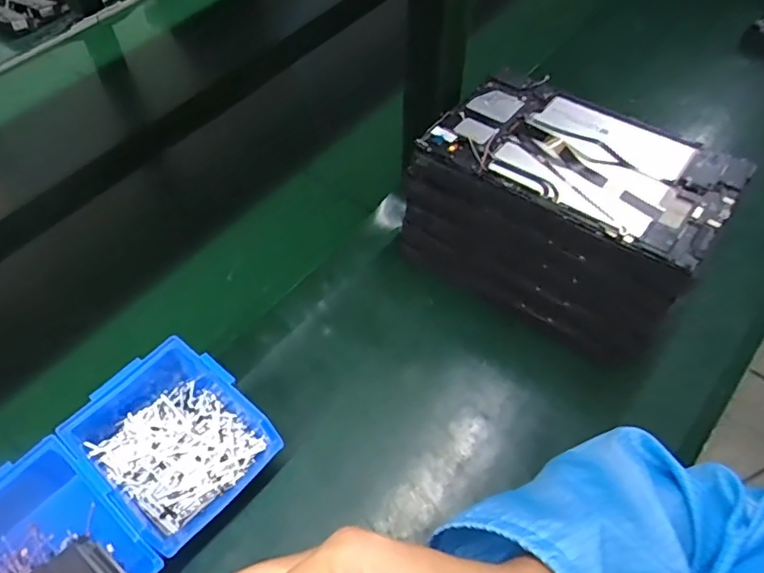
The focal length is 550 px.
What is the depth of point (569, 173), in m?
0.46
